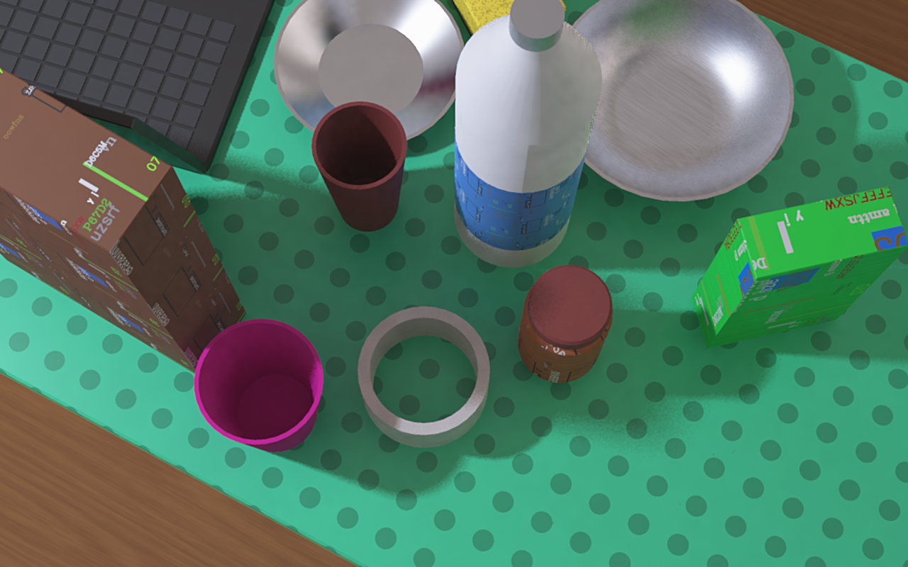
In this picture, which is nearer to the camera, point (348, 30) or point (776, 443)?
point (776, 443)

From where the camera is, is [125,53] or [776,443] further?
[125,53]

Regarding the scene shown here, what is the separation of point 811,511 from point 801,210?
0.788 feet

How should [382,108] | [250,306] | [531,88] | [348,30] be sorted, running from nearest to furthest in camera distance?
[531,88], [382,108], [250,306], [348,30]

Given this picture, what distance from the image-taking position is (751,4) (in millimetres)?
2131

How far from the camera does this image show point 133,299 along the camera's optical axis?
837 mm

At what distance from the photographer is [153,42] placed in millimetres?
1071

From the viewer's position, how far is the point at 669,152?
41.47 inches

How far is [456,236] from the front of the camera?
103.6cm

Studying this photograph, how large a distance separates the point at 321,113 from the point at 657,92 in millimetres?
263

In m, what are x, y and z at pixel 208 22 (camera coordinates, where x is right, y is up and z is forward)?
(-0.194, 0.206, 1.075)

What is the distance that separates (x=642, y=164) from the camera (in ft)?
3.44

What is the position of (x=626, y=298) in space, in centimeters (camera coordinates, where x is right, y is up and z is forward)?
(12.9, -1.1, 102.2)

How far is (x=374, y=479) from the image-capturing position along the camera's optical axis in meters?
0.98

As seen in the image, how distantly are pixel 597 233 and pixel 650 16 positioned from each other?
0.586 feet

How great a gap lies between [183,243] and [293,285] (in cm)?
21.0

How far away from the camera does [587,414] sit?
0.99 metres
